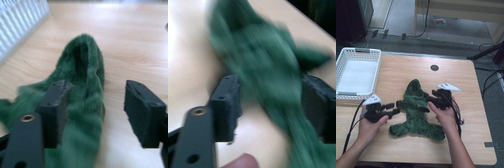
sensor-to-cloth near <271, 70> distance ... 208 mm
the point at <211, 104> ↔ the cloth near <271, 70> distance ... 145 mm
range to the point at <331, 124> ... 75 mm
far object the point at <215, 20> vs the point at <227, 152> ... The point at <215, 20>
